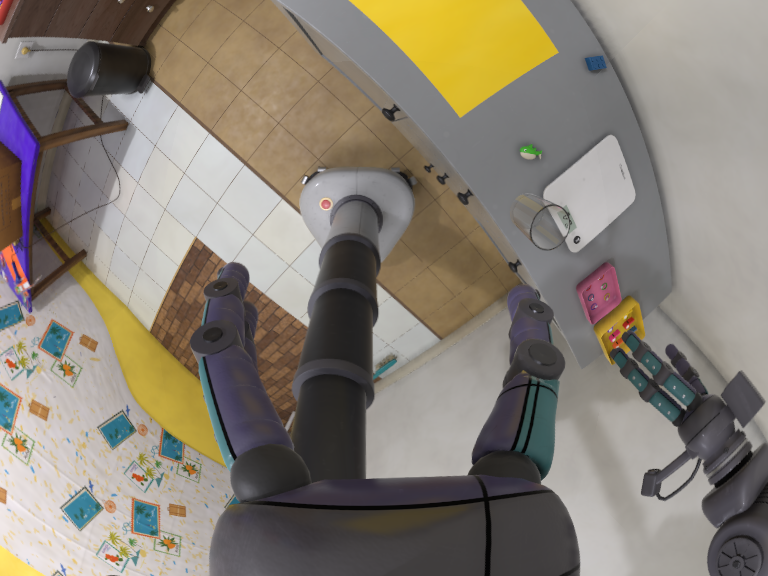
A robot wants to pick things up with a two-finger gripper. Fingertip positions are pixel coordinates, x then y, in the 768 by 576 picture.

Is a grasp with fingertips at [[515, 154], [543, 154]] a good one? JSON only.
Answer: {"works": true}

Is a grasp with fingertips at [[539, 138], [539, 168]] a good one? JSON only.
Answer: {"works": true}

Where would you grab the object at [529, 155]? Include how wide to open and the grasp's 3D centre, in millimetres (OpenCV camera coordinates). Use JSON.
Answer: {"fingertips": [[523, 137], [528, 168]], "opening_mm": 56, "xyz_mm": [246, -234, 424]}

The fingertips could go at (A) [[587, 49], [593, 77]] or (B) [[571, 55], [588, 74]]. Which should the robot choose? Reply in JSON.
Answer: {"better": "A", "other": "misses"}

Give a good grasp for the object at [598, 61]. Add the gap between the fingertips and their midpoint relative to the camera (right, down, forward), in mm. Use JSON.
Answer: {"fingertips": [[590, 51], [597, 74]], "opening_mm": 46, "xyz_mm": [388, -416, 318]}

